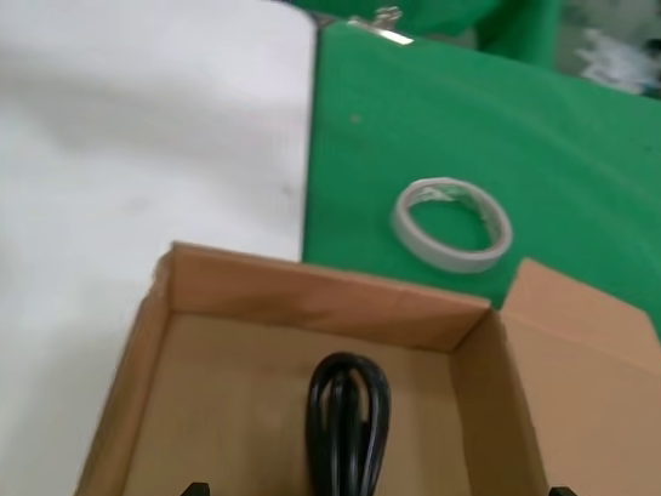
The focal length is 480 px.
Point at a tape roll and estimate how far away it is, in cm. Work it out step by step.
Position in the image: (451, 260)
Edges: (398, 197), (506, 251)
Apparent size = sqrt((506 - 398)^2 + (251 - 197)^2) = 121 px
Physical size: about 9.1 cm
Depth = focal length * physical size / apparent size = 480 * 9.1 / 121 = 36.1 cm
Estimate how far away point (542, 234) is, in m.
0.407
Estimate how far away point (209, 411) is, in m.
0.238
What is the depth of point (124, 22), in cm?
44.8
